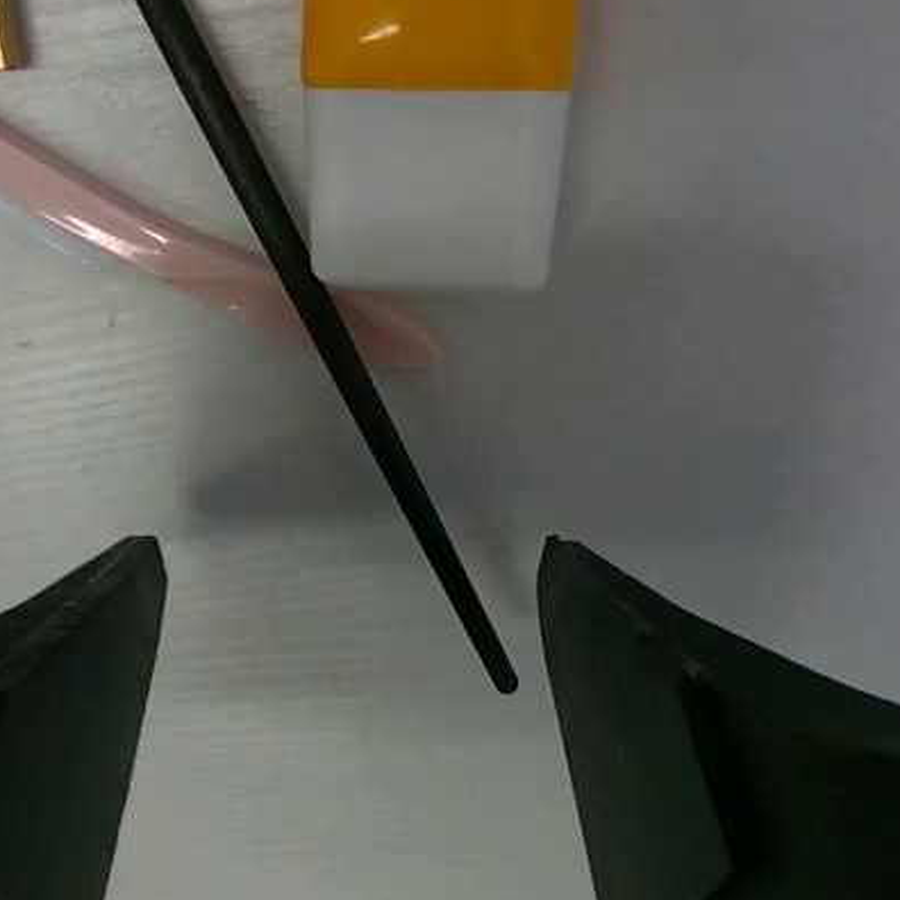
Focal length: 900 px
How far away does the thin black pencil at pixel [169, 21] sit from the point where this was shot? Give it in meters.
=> 0.122
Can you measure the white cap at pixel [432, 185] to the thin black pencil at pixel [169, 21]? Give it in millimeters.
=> 43
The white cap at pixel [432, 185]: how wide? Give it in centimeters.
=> 3.3
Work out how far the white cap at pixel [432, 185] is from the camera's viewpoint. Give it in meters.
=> 0.118
